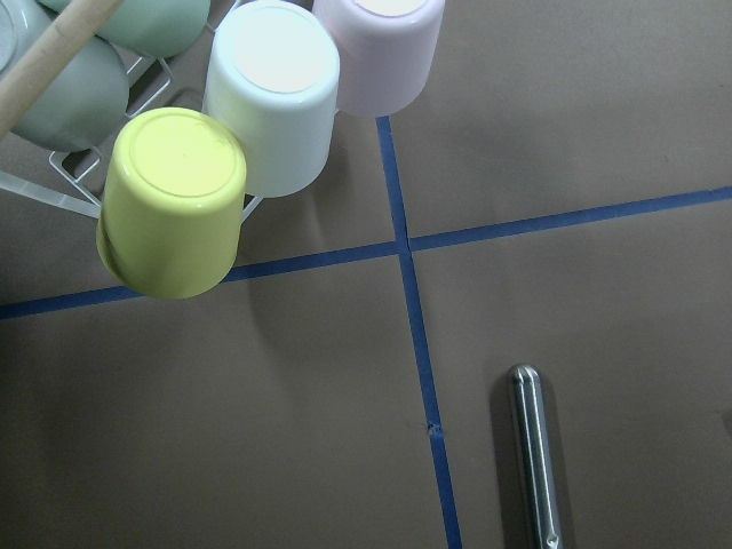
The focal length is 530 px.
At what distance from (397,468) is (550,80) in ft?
1.001

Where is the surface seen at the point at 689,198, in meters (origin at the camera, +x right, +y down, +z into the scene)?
(0.240, -0.059, 0.394)

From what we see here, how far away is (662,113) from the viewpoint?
1.301ft

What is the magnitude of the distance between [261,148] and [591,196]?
10.04 inches

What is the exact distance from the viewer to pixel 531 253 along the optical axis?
0.389 metres

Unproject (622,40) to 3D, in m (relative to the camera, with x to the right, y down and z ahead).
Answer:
(0.192, -0.178, 0.398)

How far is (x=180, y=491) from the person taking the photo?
0.374 m

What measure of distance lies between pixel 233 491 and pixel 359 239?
199 millimetres

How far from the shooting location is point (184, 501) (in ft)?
1.227

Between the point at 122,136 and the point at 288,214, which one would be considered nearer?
the point at 122,136

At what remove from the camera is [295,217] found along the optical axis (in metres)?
0.385

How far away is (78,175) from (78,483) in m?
0.218

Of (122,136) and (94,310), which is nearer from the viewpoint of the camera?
(122,136)

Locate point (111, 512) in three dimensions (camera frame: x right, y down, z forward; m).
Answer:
(-0.179, 0.165, 0.372)

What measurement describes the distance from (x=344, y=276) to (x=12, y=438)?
26.0cm

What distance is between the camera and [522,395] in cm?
36.8

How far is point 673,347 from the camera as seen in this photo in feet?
1.277

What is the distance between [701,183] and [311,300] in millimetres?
302

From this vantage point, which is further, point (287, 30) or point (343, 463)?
point (343, 463)

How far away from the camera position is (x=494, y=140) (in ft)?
1.286

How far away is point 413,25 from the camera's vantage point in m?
0.244
